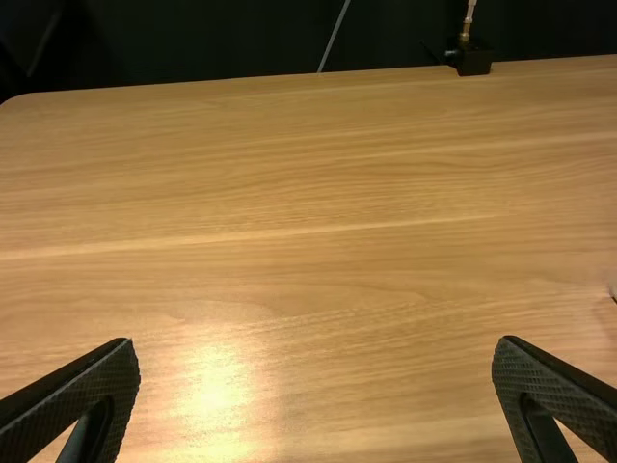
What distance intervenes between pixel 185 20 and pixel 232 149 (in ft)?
0.900

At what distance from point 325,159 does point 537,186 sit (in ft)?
0.667

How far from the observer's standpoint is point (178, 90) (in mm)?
544

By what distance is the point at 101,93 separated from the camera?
0.548 meters

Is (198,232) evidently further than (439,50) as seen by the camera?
No

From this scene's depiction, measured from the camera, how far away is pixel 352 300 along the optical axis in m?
0.260

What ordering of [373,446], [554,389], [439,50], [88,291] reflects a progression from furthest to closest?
[439,50] → [88,291] → [373,446] → [554,389]

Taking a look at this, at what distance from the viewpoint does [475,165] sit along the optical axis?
1.233ft

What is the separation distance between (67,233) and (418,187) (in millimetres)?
314

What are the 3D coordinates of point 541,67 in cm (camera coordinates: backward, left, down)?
(-56.5, -34.7, -24.6)

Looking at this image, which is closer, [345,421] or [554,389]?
[554,389]

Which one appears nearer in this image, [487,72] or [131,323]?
[131,323]

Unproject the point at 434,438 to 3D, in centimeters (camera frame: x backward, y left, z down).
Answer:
(-19.2, -6.3, 10.7)

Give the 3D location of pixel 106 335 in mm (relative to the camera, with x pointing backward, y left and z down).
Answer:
(-246, 135, 69)

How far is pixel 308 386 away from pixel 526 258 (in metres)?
0.189

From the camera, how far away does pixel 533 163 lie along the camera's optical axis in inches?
14.77

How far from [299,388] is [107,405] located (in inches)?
6.32

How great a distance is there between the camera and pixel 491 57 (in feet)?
1.753

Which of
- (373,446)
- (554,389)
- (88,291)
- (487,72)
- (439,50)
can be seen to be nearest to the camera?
(554,389)

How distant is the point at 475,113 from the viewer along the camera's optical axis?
460mm

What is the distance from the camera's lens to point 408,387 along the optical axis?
0.699 ft

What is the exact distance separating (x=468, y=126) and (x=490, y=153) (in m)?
0.059

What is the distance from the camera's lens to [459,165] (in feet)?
1.237
